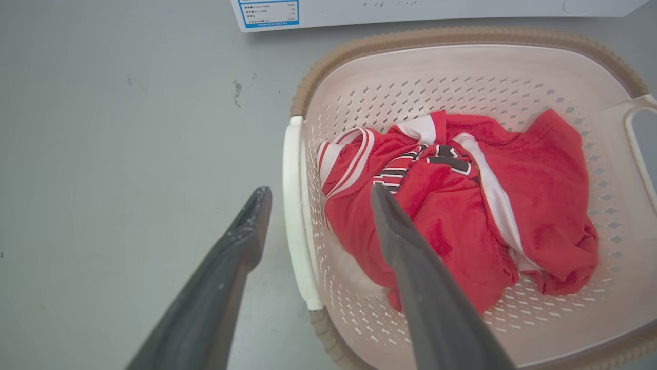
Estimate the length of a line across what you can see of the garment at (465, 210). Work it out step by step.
True span ≈ 25.9 cm
Edges: (335, 233), (588, 190)
Apparent span = √((588 - 335)² + (233 - 190)²) = 257 px
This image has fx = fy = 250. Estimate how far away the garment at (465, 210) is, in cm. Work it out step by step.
Depth = focal length × true span / apparent span = 250 × 25.9 / 257 = 25.2 cm
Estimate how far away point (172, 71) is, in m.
0.36
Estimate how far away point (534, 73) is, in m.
0.23
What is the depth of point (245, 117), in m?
0.35
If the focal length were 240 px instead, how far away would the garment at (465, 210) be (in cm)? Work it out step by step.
Depth = focal length × true span / apparent span = 240 × 25.9 / 257 = 24.2 cm
